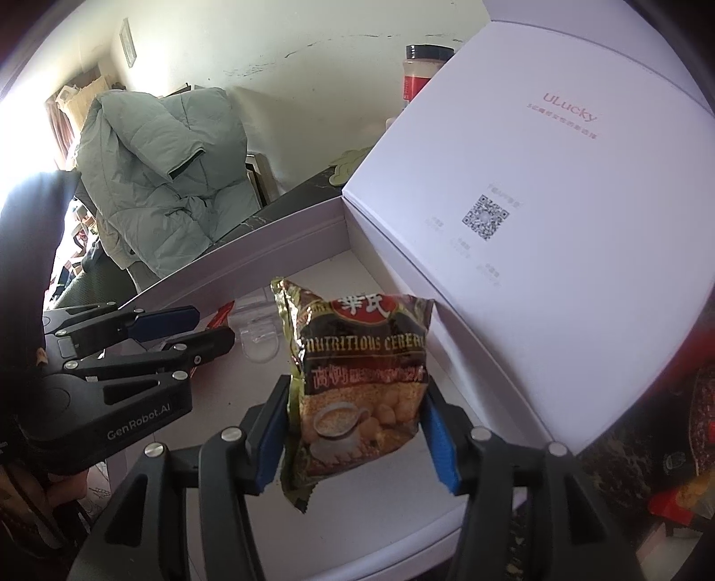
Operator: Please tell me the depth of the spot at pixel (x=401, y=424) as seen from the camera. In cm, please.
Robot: Roughly 9.4cm.
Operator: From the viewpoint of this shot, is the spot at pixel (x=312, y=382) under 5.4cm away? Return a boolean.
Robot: false
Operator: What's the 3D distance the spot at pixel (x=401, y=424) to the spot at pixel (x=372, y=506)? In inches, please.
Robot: They're about 3.0in apart.
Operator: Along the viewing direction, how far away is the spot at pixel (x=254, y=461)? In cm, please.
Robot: Close to 6.6cm.
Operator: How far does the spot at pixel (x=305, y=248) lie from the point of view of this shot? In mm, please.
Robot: Depth: 219mm.
